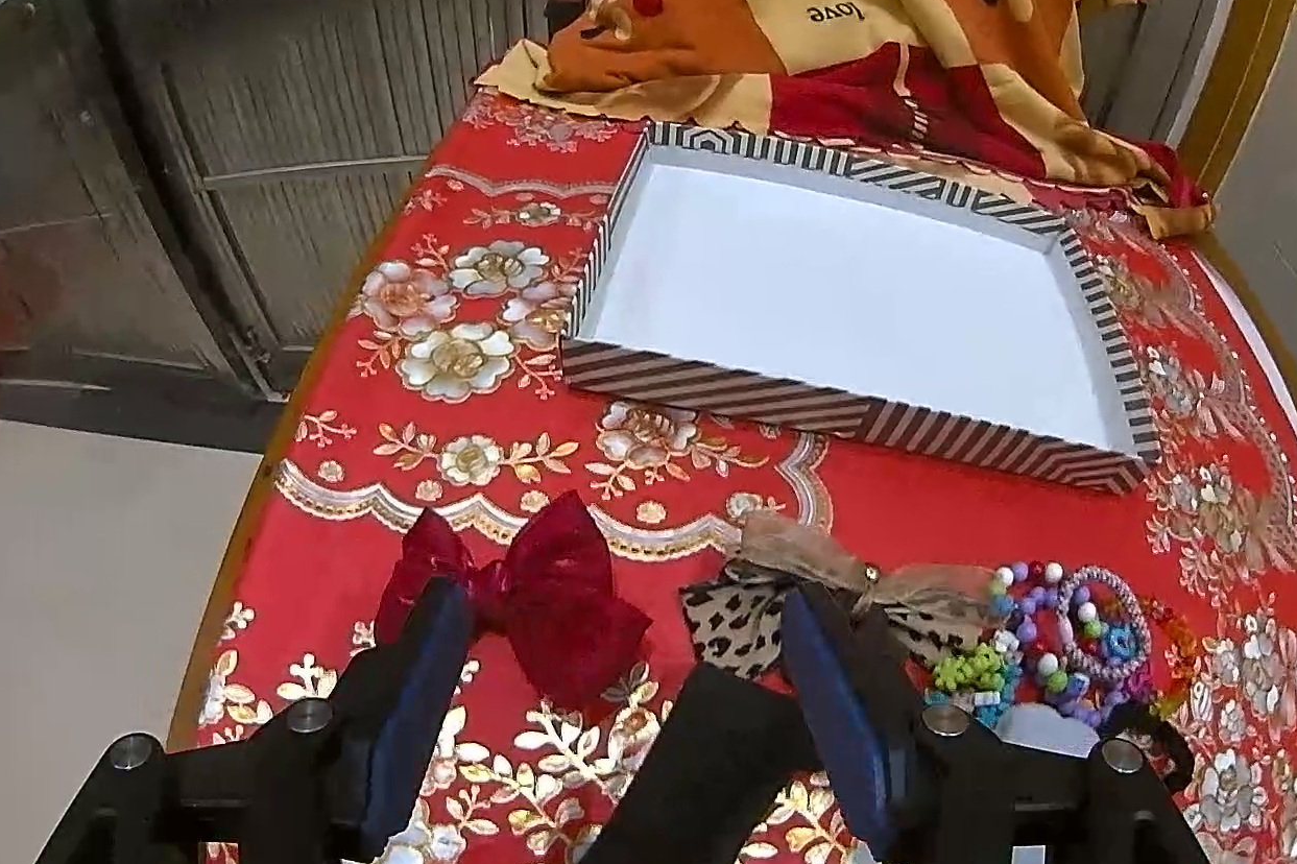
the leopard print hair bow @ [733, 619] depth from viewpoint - 9.9 in
